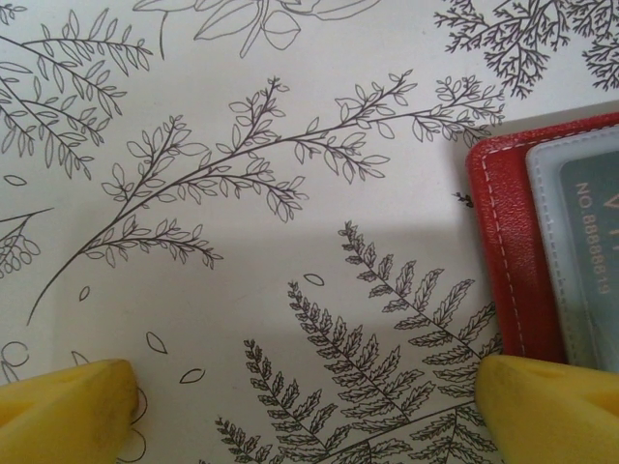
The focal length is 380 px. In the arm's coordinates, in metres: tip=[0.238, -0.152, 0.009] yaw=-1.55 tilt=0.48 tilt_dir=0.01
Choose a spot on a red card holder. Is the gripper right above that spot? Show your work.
Red card holder: at (527, 316)
Going straight down, the gripper lands at: (320, 370)
Error right in the image ~ 0.048 m
Error up in the image ~ 0.014 m
Image right, in the arm's axes = (cos(yaw), sin(yaw)) = (cos(-1.55), sin(-1.55)) = (0.021, -1.000)
Image up, in the arm's axes = (-sin(yaw), cos(yaw)) = (1.000, 0.021)
Move = error right * image right + error up * image up = 0.048 * (0.021, -1.000) + 0.014 * (1.000, 0.021) = (0.015, -0.048) m
New position = tip + move = (0.238, -0.152) + (0.015, -0.048) = (0.253, -0.200) m
Length of the move = sqrt(0.015**2 + (-0.048)**2) = 0.050 m
Lined up (within 0.02 m)? 0.050 >= 0.02, so no
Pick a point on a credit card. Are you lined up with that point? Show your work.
Credit card: at (573, 169)
Going straight down, the gripper lands at: (320, 370)
Error right in the image ~ 0.056 m
Error up in the image ~ 0.047 m
Image right, in the arm's axes = (cos(yaw), sin(yaw)) = (cos(-1.55), sin(-1.55)) = (0.021, -1.000)
Image up, in the arm's axes = (-sin(yaw), cos(yaw)) = (1.000, 0.021)
Move = error right * image right + error up * image up = 0.056 * (0.021, -1.000) + 0.047 * (1.000, 0.021) = (0.048, -0.055) m
New position = tip + move = (0.238, -0.152) + (0.048, -0.055) = (0.286, -0.207) m
Length of the move = sqrt(0.048**2 + (-0.055)**2) = 0.073 m
Lined up (within 0.02 m)? 0.073 >= 0.02, so no
